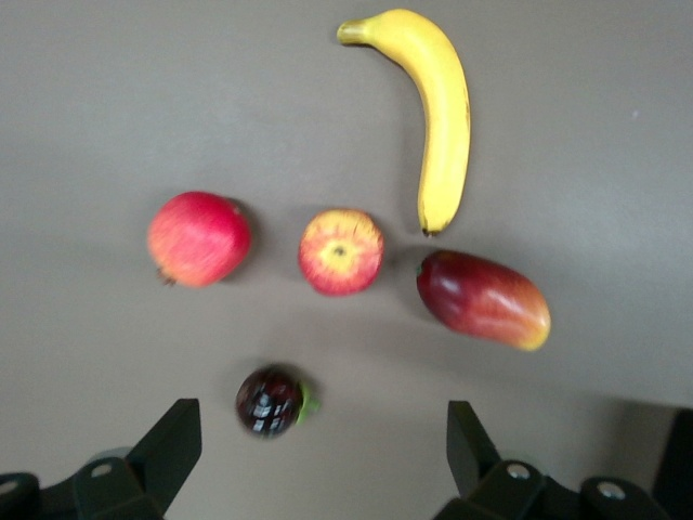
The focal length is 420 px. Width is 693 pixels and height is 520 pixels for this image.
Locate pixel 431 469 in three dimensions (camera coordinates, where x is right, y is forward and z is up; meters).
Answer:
(0.081, 0.416, -0.204)

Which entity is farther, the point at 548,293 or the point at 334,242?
the point at 548,293

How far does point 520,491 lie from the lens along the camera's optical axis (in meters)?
0.10

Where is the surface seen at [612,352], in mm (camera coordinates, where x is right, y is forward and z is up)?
(248, 393, -83)

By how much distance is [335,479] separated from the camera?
1.383ft

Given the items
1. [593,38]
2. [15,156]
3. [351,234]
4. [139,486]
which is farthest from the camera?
[15,156]

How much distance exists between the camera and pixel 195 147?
0.38m

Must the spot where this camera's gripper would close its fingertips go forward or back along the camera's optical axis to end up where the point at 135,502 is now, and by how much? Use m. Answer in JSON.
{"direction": "back", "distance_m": 0.079}

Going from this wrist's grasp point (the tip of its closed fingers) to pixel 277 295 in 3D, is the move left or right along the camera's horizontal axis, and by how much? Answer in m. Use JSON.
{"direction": "left", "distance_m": 0.057}

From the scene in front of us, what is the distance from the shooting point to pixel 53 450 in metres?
0.42

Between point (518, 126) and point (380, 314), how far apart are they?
207 millimetres

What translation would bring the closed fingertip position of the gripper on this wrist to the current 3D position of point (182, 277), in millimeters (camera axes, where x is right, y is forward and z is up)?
(-125, 173, 52)

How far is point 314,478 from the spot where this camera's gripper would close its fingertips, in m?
0.30

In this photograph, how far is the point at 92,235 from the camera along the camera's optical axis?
1.282 ft

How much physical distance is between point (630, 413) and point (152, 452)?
0.44 meters

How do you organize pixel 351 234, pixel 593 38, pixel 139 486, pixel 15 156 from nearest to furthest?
pixel 139 486 → pixel 351 234 → pixel 593 38 → pixel 15 156

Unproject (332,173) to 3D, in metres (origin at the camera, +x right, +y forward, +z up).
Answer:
(-0.015, 0.376, 0.081)

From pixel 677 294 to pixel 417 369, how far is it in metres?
0.25

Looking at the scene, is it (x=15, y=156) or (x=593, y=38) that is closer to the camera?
(x=593, y=38)

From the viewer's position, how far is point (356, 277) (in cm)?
32.7

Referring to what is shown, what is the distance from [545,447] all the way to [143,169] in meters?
0.47

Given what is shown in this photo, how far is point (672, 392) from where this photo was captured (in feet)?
1.30

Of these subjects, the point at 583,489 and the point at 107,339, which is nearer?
the point at 583,489

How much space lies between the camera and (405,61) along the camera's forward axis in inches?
13.23

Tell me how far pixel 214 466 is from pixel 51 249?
0.27 metres

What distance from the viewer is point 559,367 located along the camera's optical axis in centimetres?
39.7

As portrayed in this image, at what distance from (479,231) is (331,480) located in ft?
0.94
